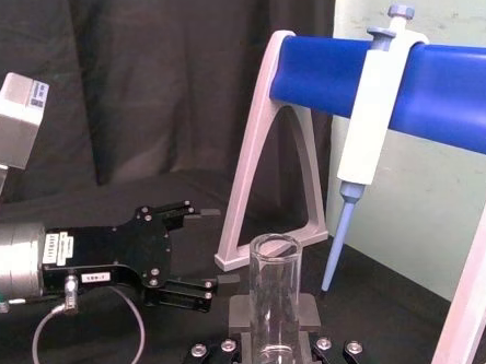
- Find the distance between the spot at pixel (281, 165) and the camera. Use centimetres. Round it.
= 99
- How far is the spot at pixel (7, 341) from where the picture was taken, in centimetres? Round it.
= 41
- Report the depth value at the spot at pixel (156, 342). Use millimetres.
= 409
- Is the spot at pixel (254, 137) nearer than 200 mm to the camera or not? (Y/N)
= N
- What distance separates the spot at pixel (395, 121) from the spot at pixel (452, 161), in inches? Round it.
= 18
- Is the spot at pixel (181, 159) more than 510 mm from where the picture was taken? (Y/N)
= Y
